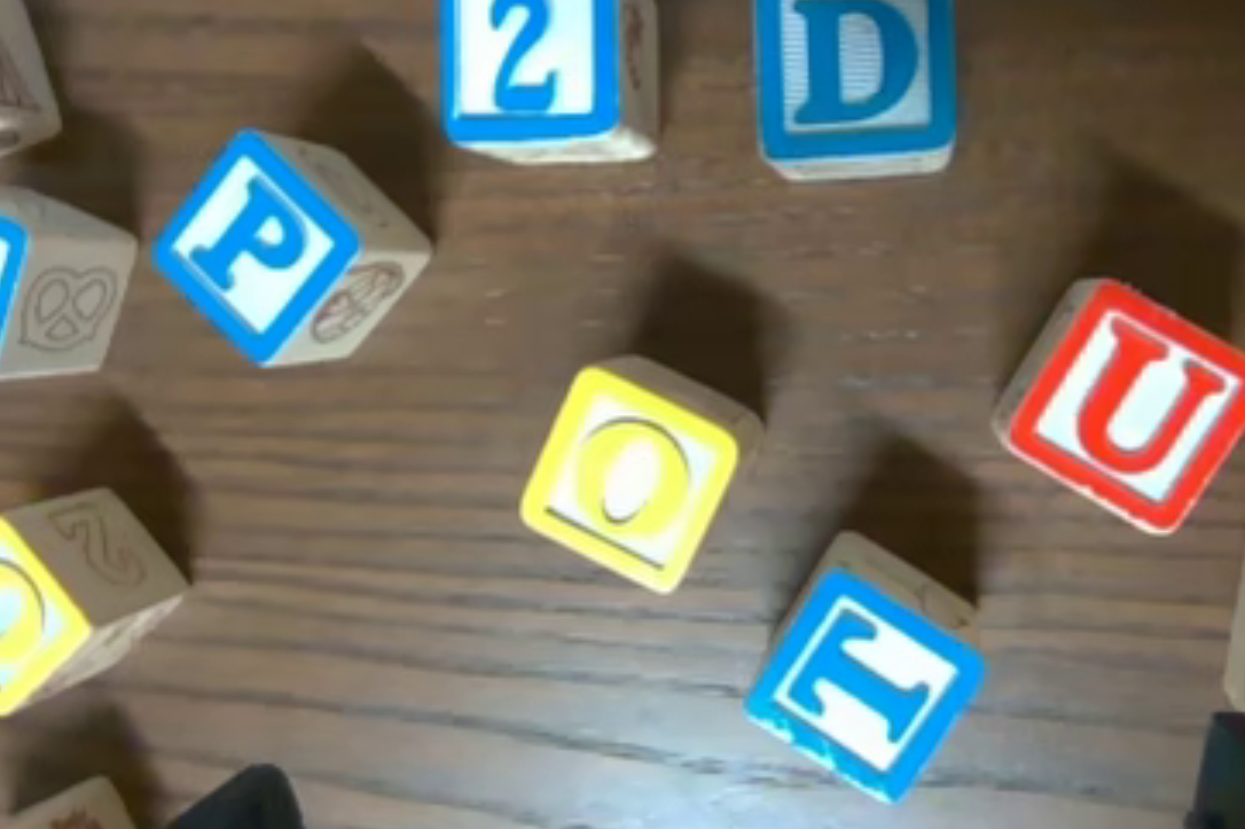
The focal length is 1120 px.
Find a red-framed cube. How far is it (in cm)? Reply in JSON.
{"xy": [1129, 400], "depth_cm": 17.0}
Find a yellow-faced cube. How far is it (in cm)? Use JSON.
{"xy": [648, 438], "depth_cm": 18.3}
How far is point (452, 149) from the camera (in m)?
0.21
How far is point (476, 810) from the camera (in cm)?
23.0
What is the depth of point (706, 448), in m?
0.18
